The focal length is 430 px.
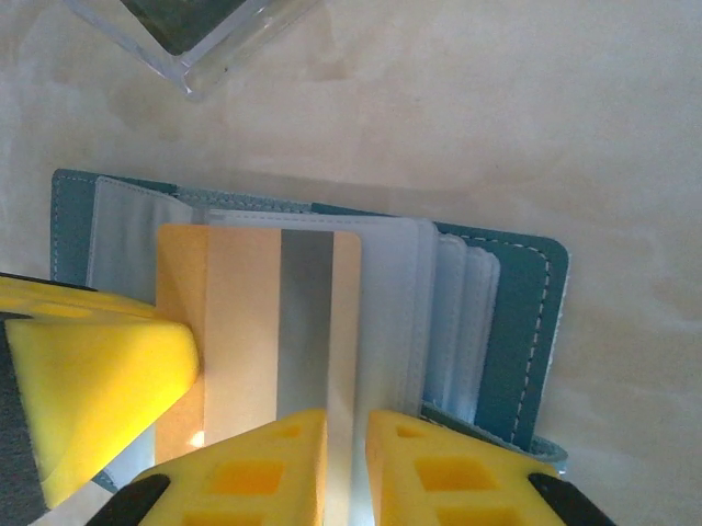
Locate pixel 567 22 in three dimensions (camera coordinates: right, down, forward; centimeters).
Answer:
(4.2, -4.8, 8.3)

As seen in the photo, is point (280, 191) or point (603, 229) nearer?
point (603, 229)

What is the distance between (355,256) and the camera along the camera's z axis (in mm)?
90

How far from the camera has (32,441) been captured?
75 millimetres

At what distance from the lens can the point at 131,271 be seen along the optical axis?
125 mm

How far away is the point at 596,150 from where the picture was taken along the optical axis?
8.2 cm

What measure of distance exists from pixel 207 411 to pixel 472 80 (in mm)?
97

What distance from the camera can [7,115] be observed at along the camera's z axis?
168 millimetres

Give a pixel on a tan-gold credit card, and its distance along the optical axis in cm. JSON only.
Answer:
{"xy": [263, 329], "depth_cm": 9.8}

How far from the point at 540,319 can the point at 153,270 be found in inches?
3.89

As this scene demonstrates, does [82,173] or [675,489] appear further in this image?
[82,173]

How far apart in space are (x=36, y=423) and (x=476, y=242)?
0.290ft

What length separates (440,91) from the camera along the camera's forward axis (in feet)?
0.310

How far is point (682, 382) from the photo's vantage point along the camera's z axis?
7.8 centimetres

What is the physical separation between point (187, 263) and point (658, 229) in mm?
100

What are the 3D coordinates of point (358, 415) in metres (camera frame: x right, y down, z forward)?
(0.001, 0.031, 0.091)

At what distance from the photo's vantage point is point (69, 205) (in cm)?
14.2

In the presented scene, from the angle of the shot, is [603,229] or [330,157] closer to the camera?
[603,229]
